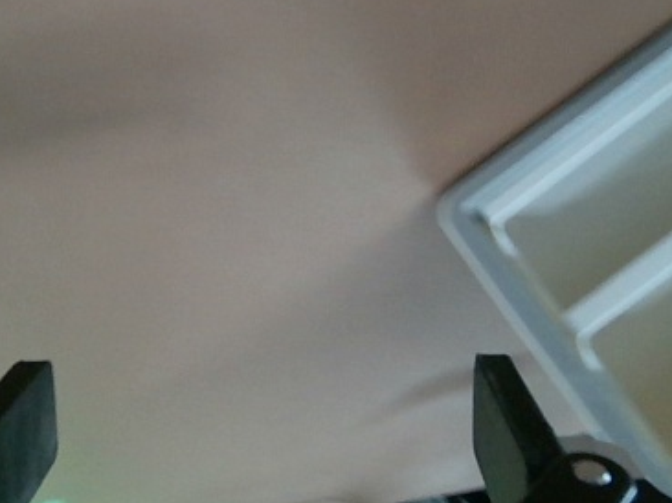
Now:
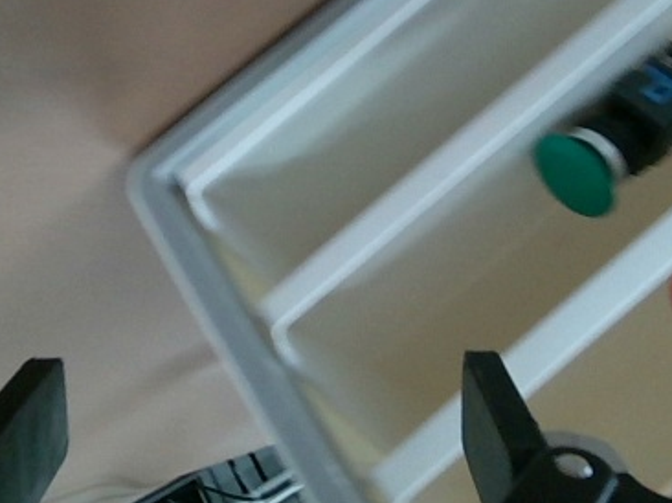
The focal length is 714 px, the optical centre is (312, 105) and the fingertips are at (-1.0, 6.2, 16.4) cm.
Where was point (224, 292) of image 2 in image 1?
[532, 305]
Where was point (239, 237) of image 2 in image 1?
[531, 264]
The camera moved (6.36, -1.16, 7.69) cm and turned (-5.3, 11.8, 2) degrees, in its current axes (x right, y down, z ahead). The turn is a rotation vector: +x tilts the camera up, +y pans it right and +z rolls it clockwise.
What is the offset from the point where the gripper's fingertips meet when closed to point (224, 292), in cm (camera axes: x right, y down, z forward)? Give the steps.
In image 1: (532, 305)
Lens distortion: small
Corrected for the turn = (532, 305) rotated by (5.3, -11.8, -2) degrees = (381, 224)
Shift in x = 381 − 224 = 157 px
Pixels from centre = 381 − 312 = 69 px
Depth = (focal length × move right − pixels from centre × move ahead) ÷ shift = (714 × 6.36 − 69 × 7.69) ÷ 157 = (4541.04 − 530.61) ÷ 157 = 4010.43 ÷ 157 = 25.5 cm
Right of the camera = (x − centre x) × depth ÷ focal length = (224 − 312) × 25.5 ÷ 714 = -3.1 cm
Down from the camera = (y − centre y) × depth ÷ focal length = (292 − 105) × 25.5 ÷ 714 = 6.7 cm
From the fingertips = (right, down, depth) − fingertips = (-3.1, 6.7, 25.5) − (-1.0, 6.2, 16.4) = (-2.1, 0.5, 9.1) cm
Is that point where the fingertips would close? no
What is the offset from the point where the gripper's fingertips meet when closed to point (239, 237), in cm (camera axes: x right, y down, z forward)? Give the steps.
In image 1: (531, 264)
Lens distortion: small
Corrected for the turn = (531, 264) rotated by (5.3, -11.8, -2) degrees = (379, 186)
Shift in x = 379 − 239 = 140 px
Pixels from centre = 379 − 312 = 67 px
Depth = (focal length × move right − pixels from centre × move ahead) ÷ shift = (714 × 6.36 − 67 × 7.69) ÷ 140 = (4541.04 − 515.23) ÷ 140 = 4025.81 ÷ 140 = 28.8 cm
Right of the camera = (x − centre x) × depth ÷ focal length = (239 − 312) × 28.8 ÷ 714 = -2.9 cm
Down from the camera = (y − centre y) × depth ÷ focal length = (237 − 105) × 28.8 ÷ 714 = 5.3 cm
From the fingertips = (right, down, depth) − fingertips = (-2.9, 5.3, 28.8) − (-1.0, 6.2, 16.4) = (-1.9, -0.9, 12.4) cm
Is that point where the fingertips would close? no
